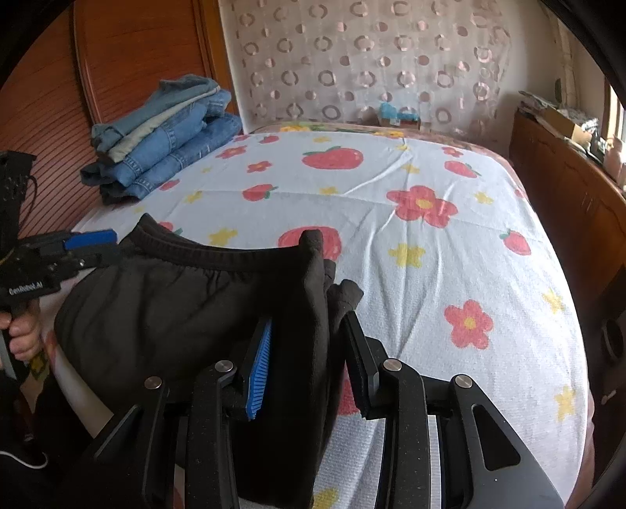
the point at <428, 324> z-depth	4.7 in
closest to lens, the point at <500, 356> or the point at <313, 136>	The point at <500, 356>
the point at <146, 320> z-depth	4.9 in
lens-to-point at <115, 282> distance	5.7 in
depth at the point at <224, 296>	5.4 in
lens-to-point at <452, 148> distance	11.7 in
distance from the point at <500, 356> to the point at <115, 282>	10.5 in
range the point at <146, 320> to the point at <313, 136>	14.0 in
